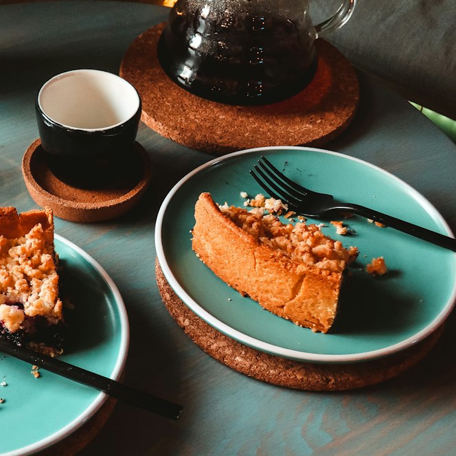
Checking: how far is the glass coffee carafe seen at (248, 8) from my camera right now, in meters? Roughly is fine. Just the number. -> 0.98
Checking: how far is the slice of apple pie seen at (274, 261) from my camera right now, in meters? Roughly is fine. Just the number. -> 0.82
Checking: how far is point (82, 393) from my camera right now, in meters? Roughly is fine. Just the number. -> 0.78
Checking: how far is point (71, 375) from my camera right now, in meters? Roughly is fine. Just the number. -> 0.77
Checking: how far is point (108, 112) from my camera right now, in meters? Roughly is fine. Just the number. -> 0.95
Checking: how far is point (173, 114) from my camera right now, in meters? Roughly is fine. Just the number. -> 1.00
